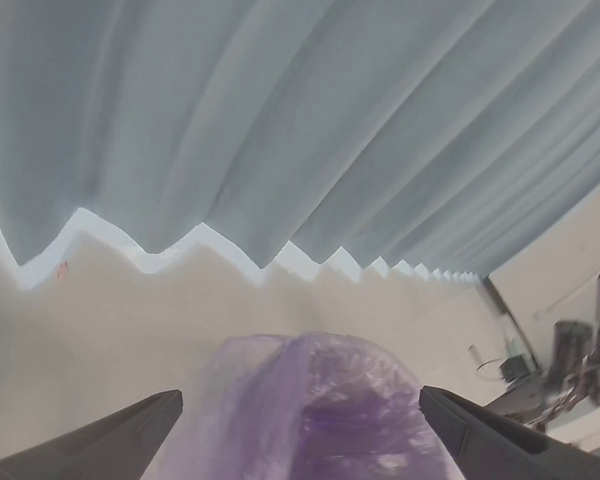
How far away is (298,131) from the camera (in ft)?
1.176

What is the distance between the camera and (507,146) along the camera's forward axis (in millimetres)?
472

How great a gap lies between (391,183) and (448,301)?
3.130ft

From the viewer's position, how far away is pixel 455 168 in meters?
0.535

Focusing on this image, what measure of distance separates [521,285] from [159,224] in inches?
101.57

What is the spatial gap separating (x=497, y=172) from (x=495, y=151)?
16.7cm

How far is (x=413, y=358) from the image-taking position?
2.129 ft

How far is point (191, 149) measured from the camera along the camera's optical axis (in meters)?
0.272

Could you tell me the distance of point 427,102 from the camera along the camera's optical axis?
0.386 meters

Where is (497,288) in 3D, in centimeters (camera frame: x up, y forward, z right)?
(-39.2, 189.6, 177.2)

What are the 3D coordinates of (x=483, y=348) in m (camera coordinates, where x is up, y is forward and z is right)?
(-0.549, 1.091, 0.978)

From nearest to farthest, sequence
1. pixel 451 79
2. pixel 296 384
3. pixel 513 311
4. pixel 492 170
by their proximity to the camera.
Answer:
pixel 296 384 → pixel 451 79 → pixel 492 170 → pixel 513 311

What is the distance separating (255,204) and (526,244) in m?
2.259

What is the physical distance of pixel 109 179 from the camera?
0.307 metres

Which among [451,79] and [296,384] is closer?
[296,384]

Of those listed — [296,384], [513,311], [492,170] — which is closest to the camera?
[296,384]

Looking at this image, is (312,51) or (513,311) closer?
(312,51)

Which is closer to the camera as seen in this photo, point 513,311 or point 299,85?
point 299,85

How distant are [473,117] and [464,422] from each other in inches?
19.15

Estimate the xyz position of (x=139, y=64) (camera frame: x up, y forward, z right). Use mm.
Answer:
(200, 224, -175)

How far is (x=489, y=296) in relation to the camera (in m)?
1.933

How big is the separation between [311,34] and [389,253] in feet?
2.269

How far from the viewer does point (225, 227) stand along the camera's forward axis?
0.475 meters
